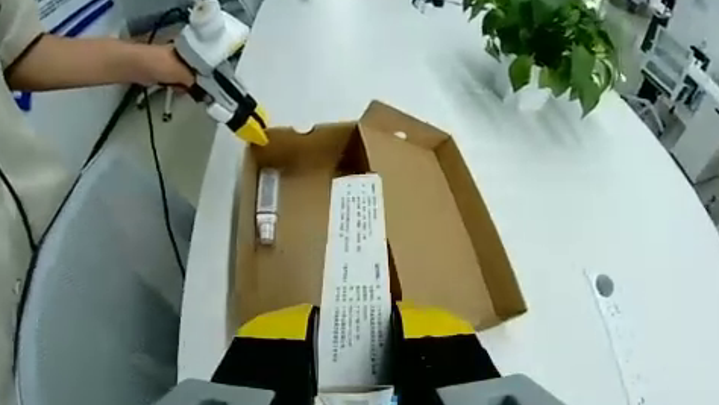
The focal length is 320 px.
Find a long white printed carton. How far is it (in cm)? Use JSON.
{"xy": [355, 278], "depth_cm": 11.8}
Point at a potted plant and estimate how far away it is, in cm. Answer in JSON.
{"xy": [551, 35], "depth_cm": 47.6}
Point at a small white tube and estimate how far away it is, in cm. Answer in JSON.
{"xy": [269, 205], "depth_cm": 40.9}
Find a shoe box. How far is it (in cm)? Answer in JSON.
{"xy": [445, 225], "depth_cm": 39.7}
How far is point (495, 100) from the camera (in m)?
0.671
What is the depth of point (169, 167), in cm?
149.1
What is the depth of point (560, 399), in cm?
25.2
